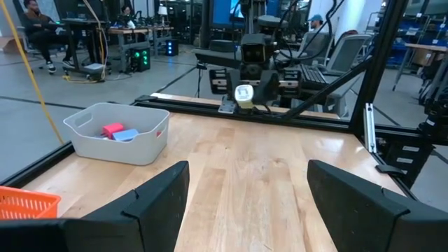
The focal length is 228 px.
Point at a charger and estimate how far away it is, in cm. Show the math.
Pixel: (243, 94)
Edges: (244, 84), (244, 108)
Apparent size = 108 - 84 = 24 px
Physical size ~ 4.2 cm
Distance = focal length * physical size / apparent size = 228 * 4.2 / 24 = 39.9 cm
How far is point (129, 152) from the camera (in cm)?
46.9
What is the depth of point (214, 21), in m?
1.11
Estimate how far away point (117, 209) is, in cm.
6.3
